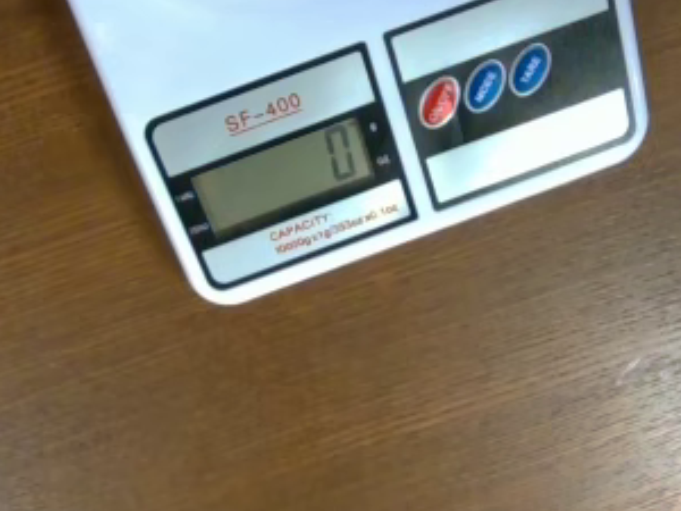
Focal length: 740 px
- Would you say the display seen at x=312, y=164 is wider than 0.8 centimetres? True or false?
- true
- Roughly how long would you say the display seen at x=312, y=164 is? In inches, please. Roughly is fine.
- About 2 inches.
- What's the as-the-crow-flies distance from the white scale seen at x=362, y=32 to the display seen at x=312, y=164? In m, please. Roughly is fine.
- Just about 0.04 metres.
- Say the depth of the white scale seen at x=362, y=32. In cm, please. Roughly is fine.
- That's 21 centimetres.
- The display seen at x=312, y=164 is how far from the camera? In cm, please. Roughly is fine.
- I'd say 22 centimetres.
